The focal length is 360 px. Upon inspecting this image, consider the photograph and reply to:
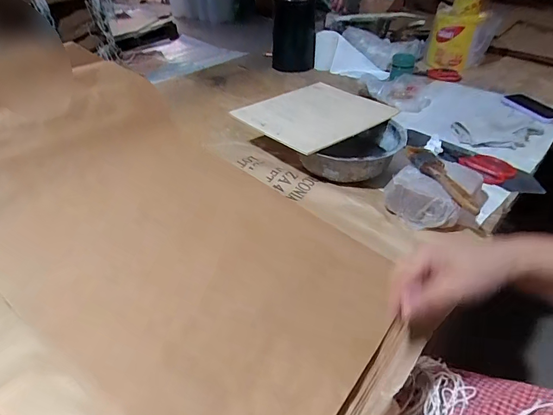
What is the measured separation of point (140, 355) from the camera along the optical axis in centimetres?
36.7

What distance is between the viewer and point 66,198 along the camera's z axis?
507 millimetres

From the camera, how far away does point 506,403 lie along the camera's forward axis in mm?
439

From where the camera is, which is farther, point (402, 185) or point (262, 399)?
point (402, 185)

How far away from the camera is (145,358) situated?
365 mm

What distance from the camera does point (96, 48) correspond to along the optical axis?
8.010ft

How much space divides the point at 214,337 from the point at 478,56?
3.566ft

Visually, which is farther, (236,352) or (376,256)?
(376,256)

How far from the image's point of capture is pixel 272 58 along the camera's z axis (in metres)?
1.512

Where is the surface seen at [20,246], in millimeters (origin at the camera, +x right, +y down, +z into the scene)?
(-324, 49, 457)

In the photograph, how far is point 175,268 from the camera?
464 millimetres

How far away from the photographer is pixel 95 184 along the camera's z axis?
534 millimetres

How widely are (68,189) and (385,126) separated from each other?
57.6cm

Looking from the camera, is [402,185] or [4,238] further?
[402,185]

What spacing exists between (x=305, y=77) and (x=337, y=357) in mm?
985

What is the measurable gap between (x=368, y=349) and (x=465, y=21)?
104.5 cm

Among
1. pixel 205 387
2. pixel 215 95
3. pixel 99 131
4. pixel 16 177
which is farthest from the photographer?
pixel 215 95

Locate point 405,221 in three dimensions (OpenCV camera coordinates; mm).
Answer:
(214, 24, 597)

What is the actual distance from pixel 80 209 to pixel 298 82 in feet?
2.873

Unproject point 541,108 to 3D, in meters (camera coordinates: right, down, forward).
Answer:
(0.664, -0.247, 0.904)

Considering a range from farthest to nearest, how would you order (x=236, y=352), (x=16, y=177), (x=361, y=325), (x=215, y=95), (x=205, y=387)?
(x=215, y=95) > (x=16, y=177) > (x=361, y=325) > (x=236, y=352) > (x=205, y=387)

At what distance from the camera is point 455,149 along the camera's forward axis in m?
0.776

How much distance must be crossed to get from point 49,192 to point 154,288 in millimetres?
217
